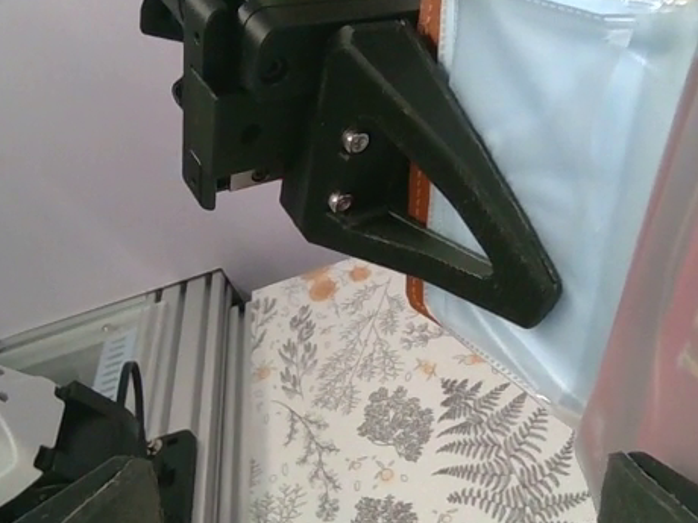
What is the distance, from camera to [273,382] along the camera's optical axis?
1.888 feet

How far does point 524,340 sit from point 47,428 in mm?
316

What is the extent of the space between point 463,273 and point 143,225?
0.569 m

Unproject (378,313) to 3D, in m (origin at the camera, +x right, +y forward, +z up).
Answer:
(0.028, 0.595, -0.047)

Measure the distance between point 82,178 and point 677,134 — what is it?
61.8 centimetres

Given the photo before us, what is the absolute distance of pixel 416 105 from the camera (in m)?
0.151

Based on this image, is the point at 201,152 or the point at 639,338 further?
the point at 201,152

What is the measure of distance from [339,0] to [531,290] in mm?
85

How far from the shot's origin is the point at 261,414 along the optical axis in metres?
0.554

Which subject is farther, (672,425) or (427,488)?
(427,488)

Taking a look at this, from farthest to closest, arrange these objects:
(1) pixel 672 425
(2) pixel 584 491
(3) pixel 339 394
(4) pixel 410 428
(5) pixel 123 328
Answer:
1. (5) pixel 123 328
2. (3) pixel 339 394
3. (4) pixel 410 428
4. (2) pixel 584 491
5. (1) pixel 672 425

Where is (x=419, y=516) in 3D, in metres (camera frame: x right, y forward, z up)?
(0.048, 0.441, -0.173)

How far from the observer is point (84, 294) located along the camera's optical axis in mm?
725

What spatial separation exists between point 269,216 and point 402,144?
0.535 m

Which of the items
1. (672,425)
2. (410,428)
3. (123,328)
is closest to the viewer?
(672,425)

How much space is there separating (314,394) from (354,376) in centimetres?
3.6

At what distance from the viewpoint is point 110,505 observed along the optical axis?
0.085 meters

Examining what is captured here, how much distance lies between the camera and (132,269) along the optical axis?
0.710 meters

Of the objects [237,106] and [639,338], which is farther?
[237,106]

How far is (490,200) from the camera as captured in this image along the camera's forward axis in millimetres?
146

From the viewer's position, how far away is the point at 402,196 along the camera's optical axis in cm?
18.5

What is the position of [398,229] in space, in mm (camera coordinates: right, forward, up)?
(14, 179, 9)

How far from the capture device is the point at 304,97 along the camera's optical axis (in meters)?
0.168
